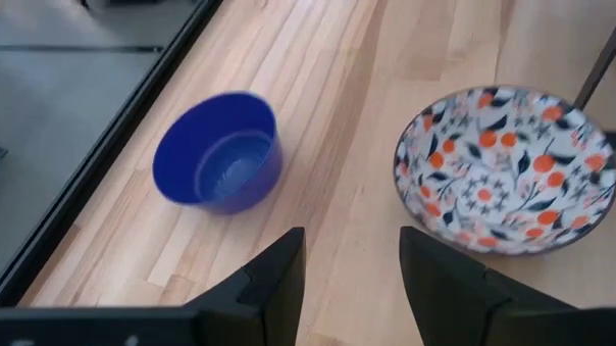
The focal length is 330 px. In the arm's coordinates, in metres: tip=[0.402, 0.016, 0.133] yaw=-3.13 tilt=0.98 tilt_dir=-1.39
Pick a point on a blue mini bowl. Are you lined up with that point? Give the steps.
Blue mini bowl: pixel (221, 153)
Where the gripper would land if lowered vertically: (392, 330)
Offset right in the image ≈ -0.152 m
Offset up in the image ≈ 0.176 m
Image right, in the arm's axes = (cos(yaw), sin(yaw)) = (cos(-3.13), sin(-3.13)) = (-1.000, -0.012)
Image up, in the arm's axes = (-sin(yaw), cos(yaw)) = (0.012, -1.000)
Move = offset right × image right + offset up × image up = -0.152 × (-1.000, -0.012) + 0.176 × (0.012, -1.000) = (0.154, -0.174) m
Target = tip + move = (0.402, 0.016) + (0.154, -0.174) = (0.556, -0.158) m
Length of the move = √(0.154² + (-0.174)²) = 0.232 m
Lined up (within 0.02 m)? 0.232 ≥ 0.02, so no
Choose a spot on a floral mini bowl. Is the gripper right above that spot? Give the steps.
Floral mini bowl: pixel (506, 167)
Where the gripper would land if lowered vertically: (392, 330)
Offset right in the image ≈ 0.096 m
Offset up in the image ≈ 0.101 m
Image right, in the arm's axes = (cos(yaw), sin(yaw)) = (cos(-3.13), sin(-3.13)) = (-1.000, -0.012)
Image up, in the arm's axes = (-sin(yaw), cos(yaw)) = (0.012, -1.000)
Move = offset right × image right + offset up × image up = 0.096 × (-1.000, -0.012) + 0.101 × (0.012, -1.000) = (-0.095, -0.102) m
Target = tip + move = (0.402, 0.016) + (-0.095, -0.102) = (0.307, -0.086) m
Length of the move = √((-0.095)² + (-0.102)²) = 0.139 m
Lined up (within 0.02 m)? 0.139 ≥ 0.02, so no
